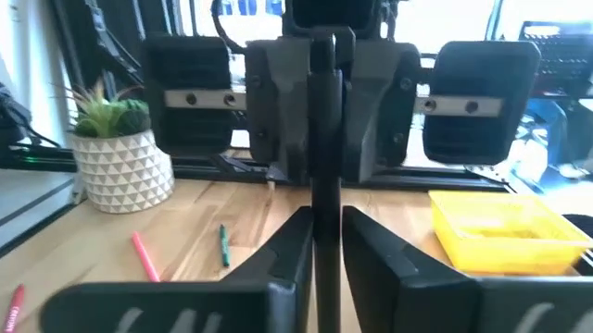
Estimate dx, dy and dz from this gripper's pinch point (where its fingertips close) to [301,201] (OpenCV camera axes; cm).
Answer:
(-1.2, 3.9, 40.6)

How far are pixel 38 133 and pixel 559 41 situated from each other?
2429mm

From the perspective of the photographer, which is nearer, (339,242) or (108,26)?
(339,242)

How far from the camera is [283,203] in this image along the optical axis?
0.508 m

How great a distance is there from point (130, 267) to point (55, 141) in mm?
463

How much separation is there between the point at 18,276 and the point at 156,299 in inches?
18.16

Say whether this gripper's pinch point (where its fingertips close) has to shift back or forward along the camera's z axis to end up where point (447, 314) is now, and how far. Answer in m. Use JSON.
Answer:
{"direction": "back", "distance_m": 0.068}

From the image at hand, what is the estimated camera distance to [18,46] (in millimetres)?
2135

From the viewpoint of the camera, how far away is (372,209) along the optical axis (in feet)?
1.625

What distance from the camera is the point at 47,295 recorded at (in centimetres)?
32.5

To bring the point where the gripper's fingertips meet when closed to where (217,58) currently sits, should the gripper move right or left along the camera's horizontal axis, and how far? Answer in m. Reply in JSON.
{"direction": "left", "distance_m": 0.050}

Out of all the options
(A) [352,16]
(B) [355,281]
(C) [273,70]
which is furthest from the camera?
(A) [352,16]

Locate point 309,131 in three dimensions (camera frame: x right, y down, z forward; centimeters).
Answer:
(0.2, -1.2, 10.0)

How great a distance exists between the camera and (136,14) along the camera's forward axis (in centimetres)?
53.1

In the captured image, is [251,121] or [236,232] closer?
[251,121]

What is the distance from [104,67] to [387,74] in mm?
537

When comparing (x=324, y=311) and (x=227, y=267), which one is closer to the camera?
(x=324, y=311)

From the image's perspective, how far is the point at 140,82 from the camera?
522mm

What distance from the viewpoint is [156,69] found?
13.9 cm

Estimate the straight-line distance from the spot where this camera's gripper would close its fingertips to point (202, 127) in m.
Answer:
0.081

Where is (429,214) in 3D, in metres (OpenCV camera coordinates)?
(0.206, 0.076, 0.485)

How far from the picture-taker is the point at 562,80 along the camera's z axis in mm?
1807

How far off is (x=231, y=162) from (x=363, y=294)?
518 mm

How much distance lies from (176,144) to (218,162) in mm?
429

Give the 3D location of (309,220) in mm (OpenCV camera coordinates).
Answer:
(2, 16, 90)

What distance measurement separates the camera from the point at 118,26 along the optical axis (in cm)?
51.9

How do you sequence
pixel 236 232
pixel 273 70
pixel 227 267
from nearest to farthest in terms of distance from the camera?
pixel 273 70 → pixel 227 267 → pixel 236 232
